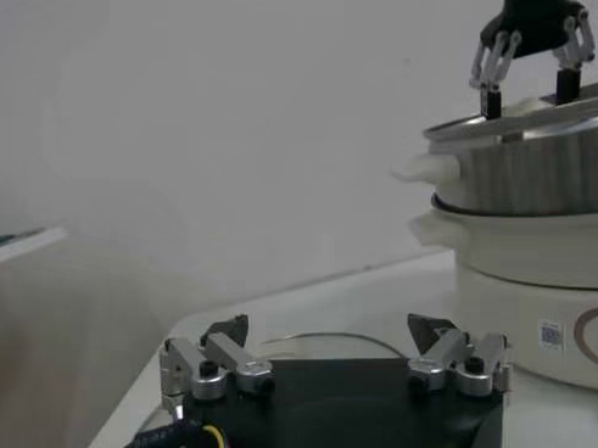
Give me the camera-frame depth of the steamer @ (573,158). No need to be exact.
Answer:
That's 26 centimetres.
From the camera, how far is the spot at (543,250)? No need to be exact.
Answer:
Maybe 29 centimetres.
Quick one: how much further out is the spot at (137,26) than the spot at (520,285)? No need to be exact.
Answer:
It's 32 centimetres deeper.
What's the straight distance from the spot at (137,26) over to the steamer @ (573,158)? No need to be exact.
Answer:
Approximately 64 centimetres.
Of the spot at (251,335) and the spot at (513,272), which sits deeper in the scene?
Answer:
The spot at (251,335), I'd say.
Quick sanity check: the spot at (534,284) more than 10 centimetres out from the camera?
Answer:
Yep.
